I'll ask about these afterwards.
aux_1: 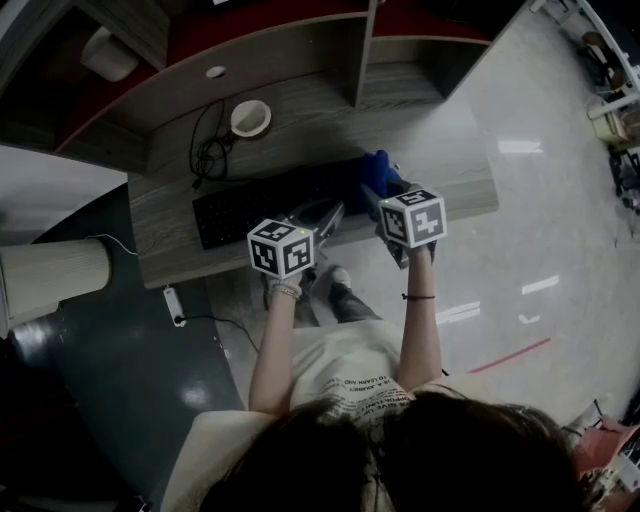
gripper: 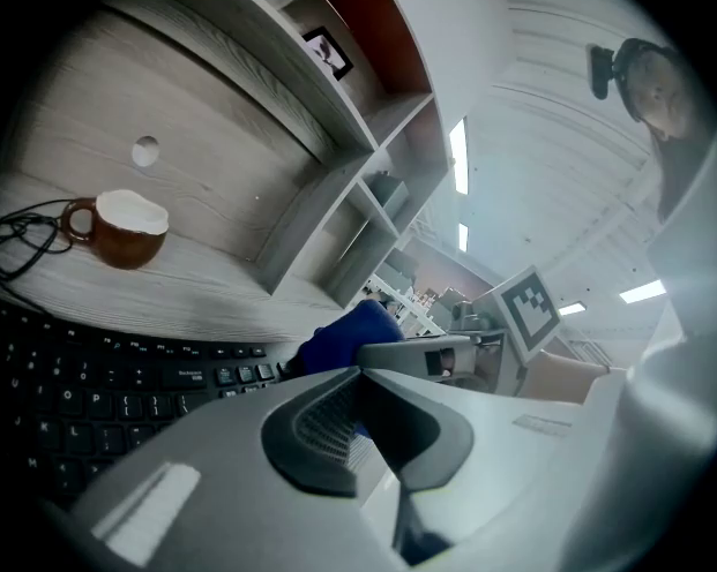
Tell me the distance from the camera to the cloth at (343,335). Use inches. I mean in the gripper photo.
about 6.6 in
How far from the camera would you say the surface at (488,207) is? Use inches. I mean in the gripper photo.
about 96.0 in
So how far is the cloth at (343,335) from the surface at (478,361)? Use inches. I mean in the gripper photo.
about 5.0 in
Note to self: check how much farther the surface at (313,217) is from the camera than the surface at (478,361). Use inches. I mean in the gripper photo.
about 7.1 in
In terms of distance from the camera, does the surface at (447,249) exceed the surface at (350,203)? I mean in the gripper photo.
yes
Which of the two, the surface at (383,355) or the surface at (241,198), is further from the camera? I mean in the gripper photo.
the surface at (241,198)
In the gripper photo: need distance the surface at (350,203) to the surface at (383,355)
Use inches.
about 17.8 in
